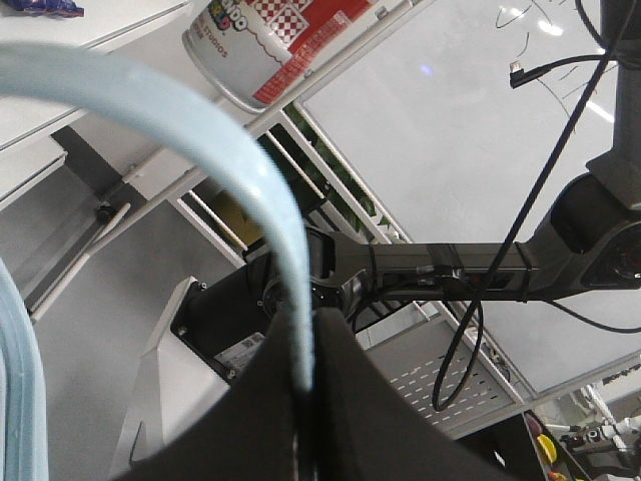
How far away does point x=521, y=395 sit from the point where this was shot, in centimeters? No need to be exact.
approximately 135 centimeters
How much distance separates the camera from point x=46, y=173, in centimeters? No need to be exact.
approximately 126 centimeters
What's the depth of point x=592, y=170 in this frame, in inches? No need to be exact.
approximately 17 inches
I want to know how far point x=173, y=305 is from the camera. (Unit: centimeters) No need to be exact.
approximately 51 centimeters
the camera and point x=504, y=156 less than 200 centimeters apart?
yes
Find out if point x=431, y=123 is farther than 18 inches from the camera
yes
